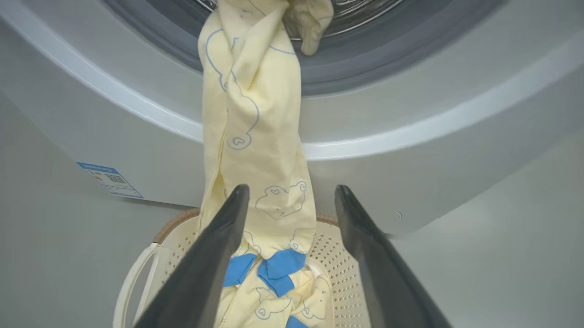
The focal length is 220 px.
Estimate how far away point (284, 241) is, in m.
0.370
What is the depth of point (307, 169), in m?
0.279
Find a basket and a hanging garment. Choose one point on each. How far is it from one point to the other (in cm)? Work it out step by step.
Basket: at (337, 264), depth ≈ 36.8 cm
Hanging garment: at (255, 150), depth ≈ 21.1 cm
Difference in the image plane ≈ 21.4 cm
Depth difference = 36.8 - 21.1 = 15.7 cm
Straight-line distance = √(difference in the image plane² + depth difference²) = √(21.4² + 15.7²) = 26.5 cm
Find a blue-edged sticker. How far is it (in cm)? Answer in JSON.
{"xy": [109, 180], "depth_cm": 36.4}
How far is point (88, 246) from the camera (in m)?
0.389
